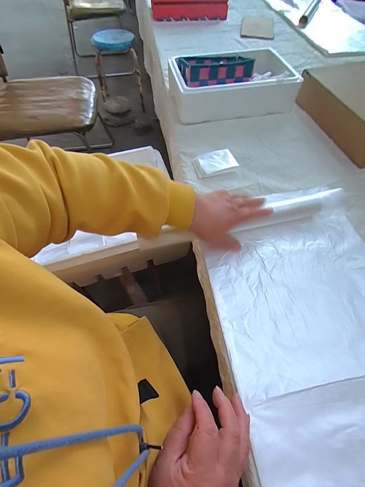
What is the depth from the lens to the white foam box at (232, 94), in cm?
66.4
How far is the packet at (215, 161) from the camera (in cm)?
56.2
